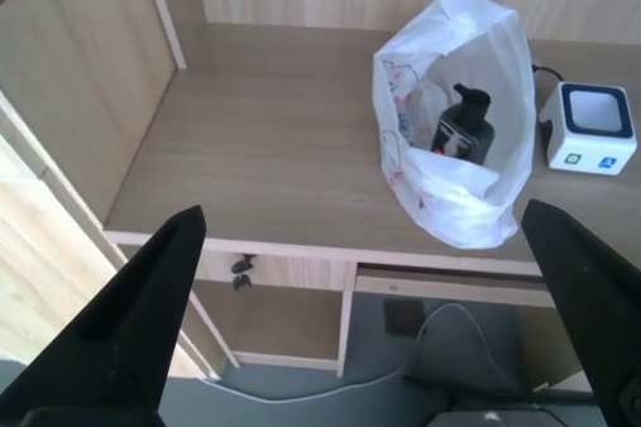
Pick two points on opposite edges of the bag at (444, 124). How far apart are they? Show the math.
Actual span ≈ 18.2 cm
Endpoints: (379, 124), (534, 124)
Apparent span = 534 − 379 = 155 px
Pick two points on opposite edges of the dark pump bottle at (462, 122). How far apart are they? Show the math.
Actual span ≈ 6.2 cm
Endpoints: (442, 116), (493, 132)
Apparent span = √((493 − 442)² + (132 − 116)²) = 53 px
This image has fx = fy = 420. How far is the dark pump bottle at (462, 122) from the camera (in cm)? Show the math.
Distance = focal length × actual span / apparent span = 420 × 6.2 / 53 = 49.1 cm
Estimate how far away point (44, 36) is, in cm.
40.9
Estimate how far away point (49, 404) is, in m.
0.071
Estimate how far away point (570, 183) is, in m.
0.575
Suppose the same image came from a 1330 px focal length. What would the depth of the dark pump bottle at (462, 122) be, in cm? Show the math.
Distance = focal length × actual span / apparent span = 1330 × 6.2 / 53 = 155.6 cm
